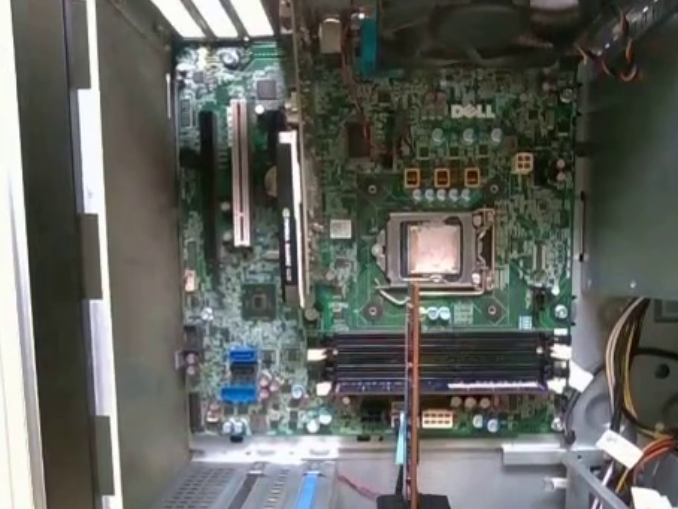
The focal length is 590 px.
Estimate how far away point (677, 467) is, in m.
0.332
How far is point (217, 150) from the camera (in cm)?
35.9
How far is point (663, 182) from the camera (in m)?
0.269
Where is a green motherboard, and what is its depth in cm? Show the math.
Position in the image: (438, 172)
Endpoints: (182, 238), (570, 242)
Apparent span = √((570 - 182)² + (242 - 238)²) = 388 px
Real span ≈ 24.2 cm
Depth = focal length · real span / apparent span = 590 · 24.2 / 388 = 36.8 cm
